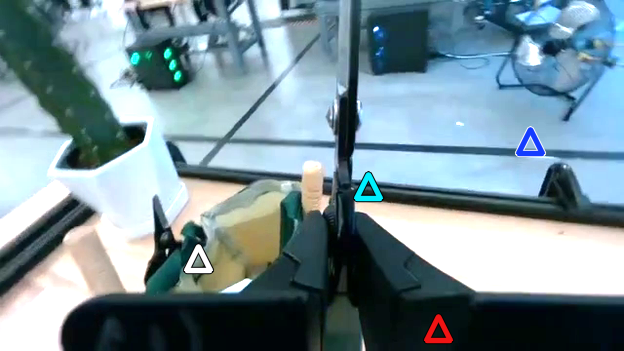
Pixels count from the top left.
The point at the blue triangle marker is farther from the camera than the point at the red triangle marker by 1698 millimeters.
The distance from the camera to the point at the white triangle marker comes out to 259 millimeters.
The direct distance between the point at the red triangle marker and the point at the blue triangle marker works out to 2092 millimeters.
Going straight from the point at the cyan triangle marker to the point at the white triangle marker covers 265 millimeters.
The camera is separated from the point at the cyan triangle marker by 453 millimeters.
